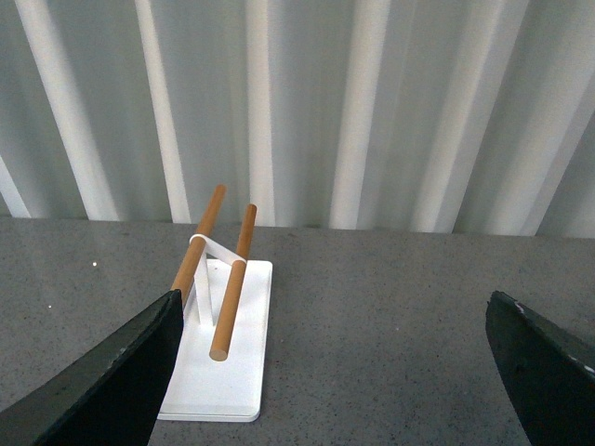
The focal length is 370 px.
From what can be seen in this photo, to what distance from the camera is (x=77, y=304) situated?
49.2cm

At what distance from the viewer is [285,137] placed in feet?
1.939

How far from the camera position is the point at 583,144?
0.633m

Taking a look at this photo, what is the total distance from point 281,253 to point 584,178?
0.560 m

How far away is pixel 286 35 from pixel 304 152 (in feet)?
0.611

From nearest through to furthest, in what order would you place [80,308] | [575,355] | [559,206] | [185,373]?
[575,355] → [185,373] → [80,308] → [559,206]

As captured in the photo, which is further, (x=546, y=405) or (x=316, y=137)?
(x=316, y=137)

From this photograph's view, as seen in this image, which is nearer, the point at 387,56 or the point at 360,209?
the point at 387,56

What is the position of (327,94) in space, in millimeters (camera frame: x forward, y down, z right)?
(582, -211, 49)

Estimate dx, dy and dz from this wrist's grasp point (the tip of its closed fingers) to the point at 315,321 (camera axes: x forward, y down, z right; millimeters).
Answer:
(381, 100, 15)

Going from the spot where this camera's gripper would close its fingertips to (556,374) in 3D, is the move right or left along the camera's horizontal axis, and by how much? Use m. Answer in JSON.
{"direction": "right", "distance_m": 0.045}

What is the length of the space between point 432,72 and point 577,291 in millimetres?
401

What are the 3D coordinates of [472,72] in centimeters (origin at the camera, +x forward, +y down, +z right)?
(53.4, -22.8, 25.6)

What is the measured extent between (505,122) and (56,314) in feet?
2.416

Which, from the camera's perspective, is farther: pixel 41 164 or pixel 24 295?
pixel 41 164

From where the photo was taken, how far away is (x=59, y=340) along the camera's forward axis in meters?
0.440

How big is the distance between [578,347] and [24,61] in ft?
2.382

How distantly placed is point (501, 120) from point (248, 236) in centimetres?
47.8

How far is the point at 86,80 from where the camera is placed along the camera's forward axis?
21.65 inches

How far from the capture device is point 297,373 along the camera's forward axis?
413 millimetres

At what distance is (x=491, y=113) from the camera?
602mm

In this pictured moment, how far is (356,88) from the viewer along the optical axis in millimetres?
544

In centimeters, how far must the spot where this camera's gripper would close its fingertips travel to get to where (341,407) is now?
32.6

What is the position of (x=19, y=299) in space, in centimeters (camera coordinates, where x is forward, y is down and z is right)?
(49.5, 9.6, -37.3)

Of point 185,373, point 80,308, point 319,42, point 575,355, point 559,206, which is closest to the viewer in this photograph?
point 575,355

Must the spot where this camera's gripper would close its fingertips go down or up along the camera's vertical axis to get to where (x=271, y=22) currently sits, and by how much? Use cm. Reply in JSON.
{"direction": "up", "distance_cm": 29.2}

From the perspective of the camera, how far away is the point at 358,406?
38.3 centimetres
